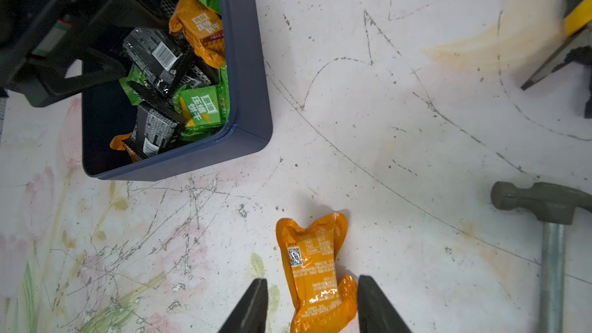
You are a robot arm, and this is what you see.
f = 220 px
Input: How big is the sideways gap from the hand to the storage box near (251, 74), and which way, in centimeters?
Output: Left 5.4 cm
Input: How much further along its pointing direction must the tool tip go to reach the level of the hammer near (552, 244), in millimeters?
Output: 39 mm
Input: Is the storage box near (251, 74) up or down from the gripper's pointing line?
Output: Up
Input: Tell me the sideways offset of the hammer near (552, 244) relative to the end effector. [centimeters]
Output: Right 14.8 cm
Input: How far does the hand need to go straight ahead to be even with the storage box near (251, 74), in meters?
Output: 0.148 m
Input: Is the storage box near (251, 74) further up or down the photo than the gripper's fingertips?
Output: Up
